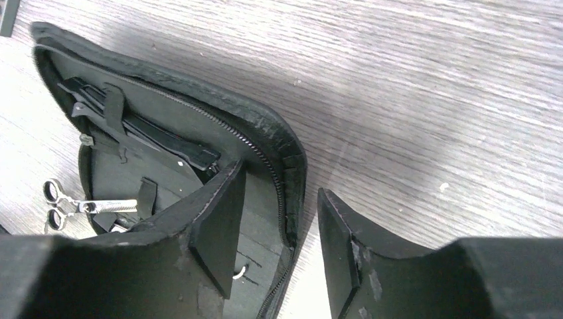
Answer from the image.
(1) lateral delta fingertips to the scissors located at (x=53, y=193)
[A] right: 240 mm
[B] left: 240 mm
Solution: B
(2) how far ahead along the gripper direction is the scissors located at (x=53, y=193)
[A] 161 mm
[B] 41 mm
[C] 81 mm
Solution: C
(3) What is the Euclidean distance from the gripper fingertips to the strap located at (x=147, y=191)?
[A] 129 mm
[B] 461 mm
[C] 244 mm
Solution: A
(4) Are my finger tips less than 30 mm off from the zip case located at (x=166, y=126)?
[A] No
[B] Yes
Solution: A
